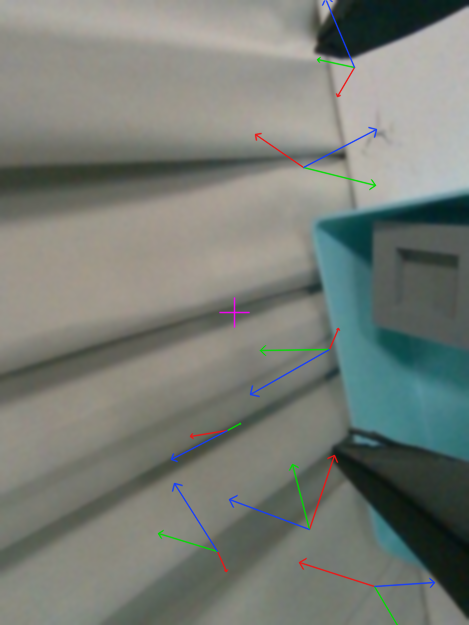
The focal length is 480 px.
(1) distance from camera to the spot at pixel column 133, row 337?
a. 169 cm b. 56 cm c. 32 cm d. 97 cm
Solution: c
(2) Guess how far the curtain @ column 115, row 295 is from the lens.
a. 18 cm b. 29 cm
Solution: b
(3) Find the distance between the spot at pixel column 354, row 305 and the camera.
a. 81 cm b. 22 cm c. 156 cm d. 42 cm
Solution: d
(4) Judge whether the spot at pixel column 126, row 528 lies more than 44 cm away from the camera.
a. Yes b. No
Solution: b
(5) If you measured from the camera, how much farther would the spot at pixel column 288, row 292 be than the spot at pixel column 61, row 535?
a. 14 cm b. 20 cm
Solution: a
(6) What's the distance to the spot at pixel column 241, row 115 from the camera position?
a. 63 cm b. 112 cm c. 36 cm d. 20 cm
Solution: c
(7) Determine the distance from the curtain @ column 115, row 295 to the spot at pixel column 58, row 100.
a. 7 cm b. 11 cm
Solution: b
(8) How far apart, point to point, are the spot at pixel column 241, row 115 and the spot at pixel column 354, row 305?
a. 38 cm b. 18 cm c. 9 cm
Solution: b
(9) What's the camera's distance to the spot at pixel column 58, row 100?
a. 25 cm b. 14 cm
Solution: a
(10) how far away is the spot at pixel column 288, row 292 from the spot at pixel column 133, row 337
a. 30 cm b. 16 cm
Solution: b
